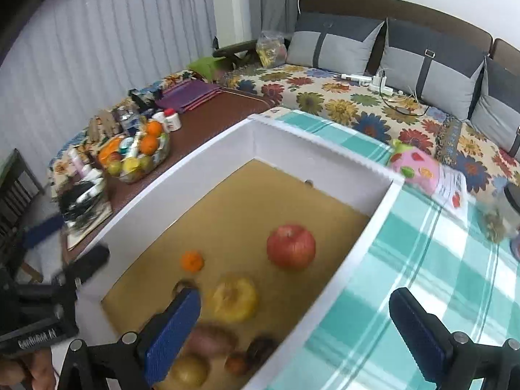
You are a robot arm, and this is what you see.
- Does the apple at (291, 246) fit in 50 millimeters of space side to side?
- no
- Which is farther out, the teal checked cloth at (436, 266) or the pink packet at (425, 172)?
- the pink packet
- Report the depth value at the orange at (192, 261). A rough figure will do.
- approx. 316 millimeters
